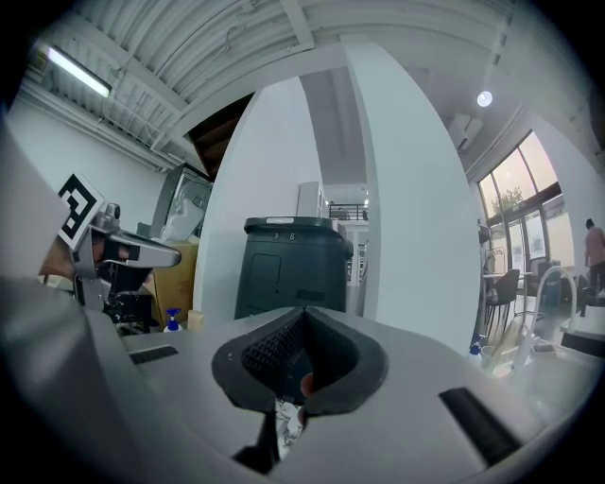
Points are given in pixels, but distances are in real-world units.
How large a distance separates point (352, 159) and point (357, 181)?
1.215 metres

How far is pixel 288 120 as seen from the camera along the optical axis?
1.458 meters

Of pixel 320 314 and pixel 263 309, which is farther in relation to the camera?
pixel 263 309

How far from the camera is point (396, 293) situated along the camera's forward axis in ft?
0.688

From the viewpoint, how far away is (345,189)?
5686 mm

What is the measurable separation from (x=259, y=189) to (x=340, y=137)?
14.337ft

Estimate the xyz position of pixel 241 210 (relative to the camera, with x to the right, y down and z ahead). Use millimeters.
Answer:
(-424, -199, 923)

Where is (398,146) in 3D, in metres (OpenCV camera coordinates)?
(0.207, -0.201, 0.245)

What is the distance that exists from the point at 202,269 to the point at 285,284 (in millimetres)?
472

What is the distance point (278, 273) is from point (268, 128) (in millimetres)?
1305

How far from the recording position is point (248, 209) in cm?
98.9

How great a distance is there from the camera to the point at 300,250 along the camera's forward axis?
0.622m

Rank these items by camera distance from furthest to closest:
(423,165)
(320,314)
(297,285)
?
(297,285) → (423,165) → (320,314)

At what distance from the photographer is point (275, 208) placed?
1.355 m

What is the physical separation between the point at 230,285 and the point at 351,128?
4959mm

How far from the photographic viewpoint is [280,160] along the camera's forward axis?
137.4cm

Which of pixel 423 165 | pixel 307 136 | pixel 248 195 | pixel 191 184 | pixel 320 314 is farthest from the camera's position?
pixel 307 136

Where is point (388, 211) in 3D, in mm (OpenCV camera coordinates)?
(155, -51, 237)

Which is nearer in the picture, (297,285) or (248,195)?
(297,285)

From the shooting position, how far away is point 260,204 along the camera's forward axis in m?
1.126

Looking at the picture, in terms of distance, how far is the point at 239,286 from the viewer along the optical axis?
27.63 inches

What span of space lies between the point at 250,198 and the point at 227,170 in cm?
26.4

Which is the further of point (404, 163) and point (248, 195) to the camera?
point (248, 195)
